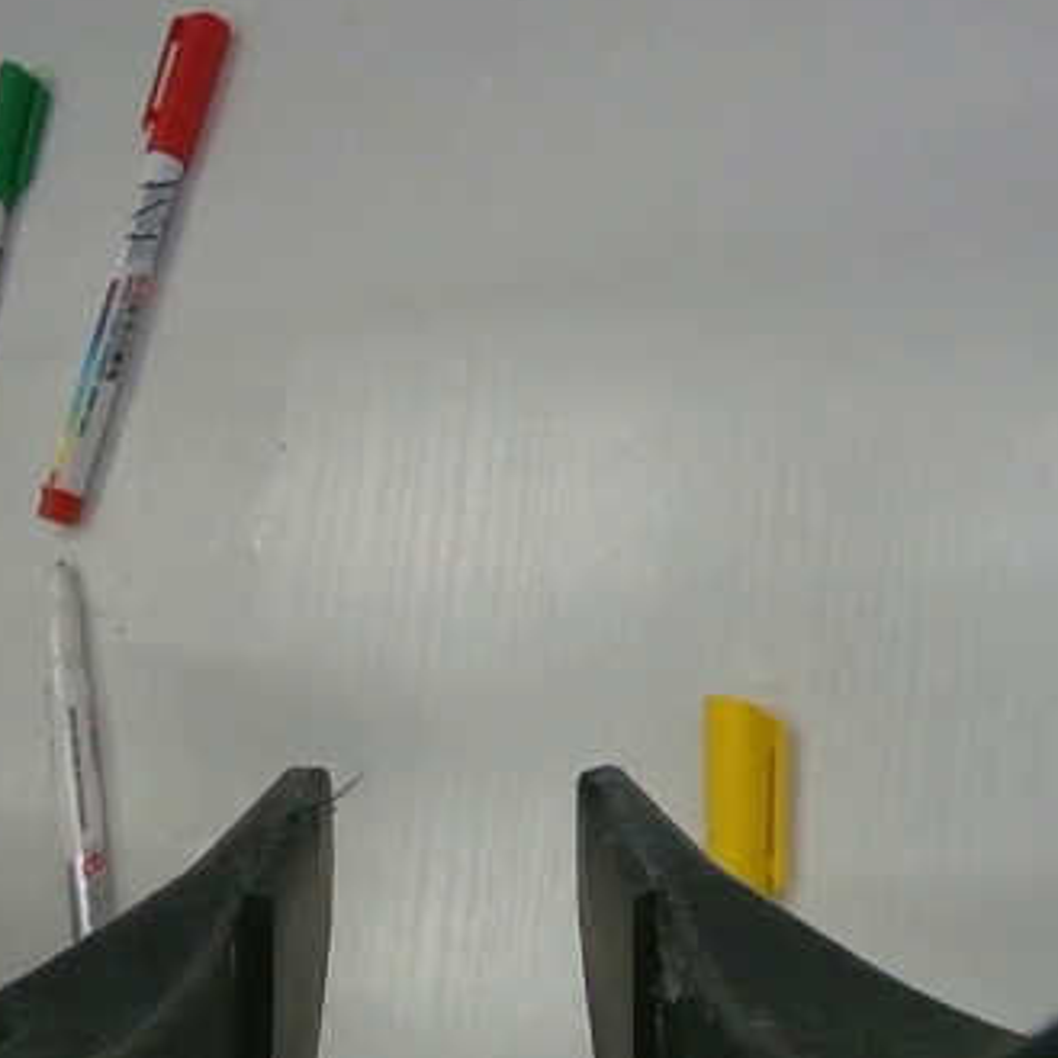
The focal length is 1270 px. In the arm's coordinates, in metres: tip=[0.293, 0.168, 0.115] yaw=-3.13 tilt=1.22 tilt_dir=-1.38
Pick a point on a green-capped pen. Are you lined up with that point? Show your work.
Green-capped pen: pixel (8, 152)
Where the gripper would land if it went straight down: (692, 880)
Gap right in the image ≈ -0.180 m
Gap up in the image ≈ 0.209 m
Image right, in the arm's axes = (cos(yaw), sin(yaw)) = (cos(-3.13), sin(-3.13)) = (-1.000, -0.012)
Image up, in the arm's axes = (-sin(yaw), cos(yaw)) = (0.012, -1.000)
Move = gap right × image right + gap up × image up = -0.180 × (-1.000, -0.012) + 0.209 × (0.012, -1.000) = (0.183, -0.207) m
New position = tip + move = (0.293, 0.168) + (0.183, -0.207) = (0.476, -0.039) m
Distance to move = √(0.183² + (-0.207)²) = 0.276 m
Lined up (within 0.02 m)? 0.276 ≥ 0.02, so no
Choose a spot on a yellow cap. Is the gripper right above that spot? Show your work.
Yellow cap: pixel (744, 738)
Where the gripper would land if it went straight down: (692, 880)
Gap right in the image ≈ 0.014 m
Gap up in the image ≈ 0.024 m
Image right, in the arm's axes = (cos(yaw), sin(yaw)) = (cos(-3.13), sin(-3.13)) = (-1.000, -0.012)
Image up, in the arm's axes = (-sin(yaw), cos(yaw)) = (0.012, -1.000)
Move = gap right × image right + gap up × image up = 0.014 × (-1.000, -0.012) + 0.024 × (0.012, -1.000) = (-0.014, -0.024) m
New position = tip + move = (0.293, 0.168) + (-0.014, -0.024) = (0.279, 0.144) m
Distance to move = √((-0.014)² + (-0.024)²) = 0.028 m
Lined up (within 0.02 m)? 0.028 ≥ 0.02, so no
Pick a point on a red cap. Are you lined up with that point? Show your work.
Red cap: pixel (194, 49)
Where the gripper would land if it went straight down: (692, 880)
Gap right in the image ≈ -0.115 m
Gap up in the image ≈ 0.218 m
Image right, in the arm's axes = (cos(yaw), sin(yaw)) = (cos(-3.13), sin(-3.13)) = (-1.000, -0.012)
Image up, in the arm's axes = (-sin(yaw), cos(yaw)) = (0.012, -1.000)
Move = gap right × image right + gap up × image up = -0.115 × (-1.000, -0.012) + 0.218 × (0.012, -1.000) = (0.118, -0.217) m
New position = tip + move = (0.293, 0.168) + (0.118, -0.217) = (0.411, -0.049) m
Distance to move = √(0.118² + (-0.217)²) = 0.247 m
Lined up (within 0.02 m)? 0.247 ≥ 0.02, so no
